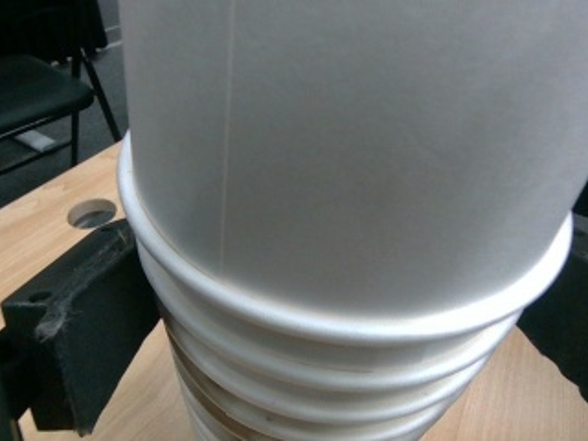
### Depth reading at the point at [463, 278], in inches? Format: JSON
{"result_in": 1.9}

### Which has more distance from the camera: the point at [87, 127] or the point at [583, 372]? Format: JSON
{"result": "point at [87, 127]"}

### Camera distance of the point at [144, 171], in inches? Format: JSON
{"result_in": 2.1}

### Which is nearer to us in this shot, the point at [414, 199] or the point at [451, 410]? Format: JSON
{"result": "point at [414, 199]"}

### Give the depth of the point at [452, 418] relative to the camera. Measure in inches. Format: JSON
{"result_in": 11.5}

